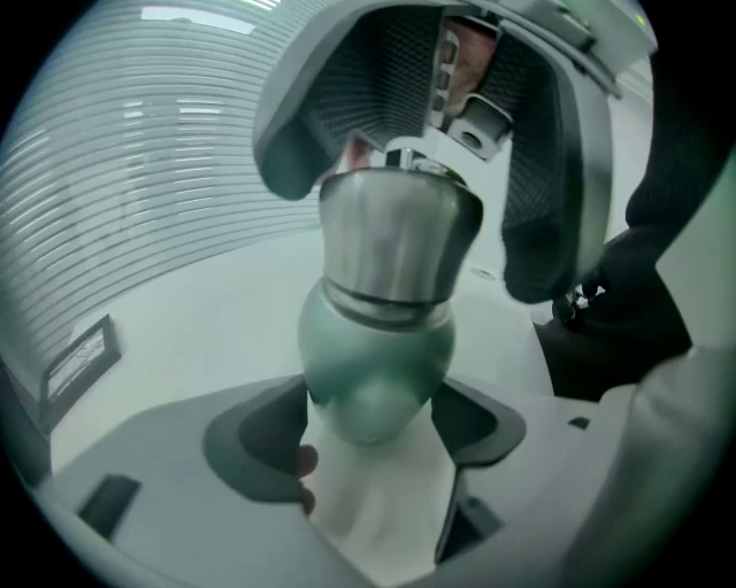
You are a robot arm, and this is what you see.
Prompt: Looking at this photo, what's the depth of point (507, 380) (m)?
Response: 0.141

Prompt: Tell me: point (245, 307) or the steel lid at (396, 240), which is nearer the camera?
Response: steel lid at (396, 240)

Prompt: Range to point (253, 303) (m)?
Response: 0.201

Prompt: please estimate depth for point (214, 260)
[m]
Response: 0.293

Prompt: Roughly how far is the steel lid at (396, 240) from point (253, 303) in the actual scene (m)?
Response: 0.226

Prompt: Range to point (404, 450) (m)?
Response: 0.095

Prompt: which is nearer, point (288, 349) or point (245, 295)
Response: point (288, 349)

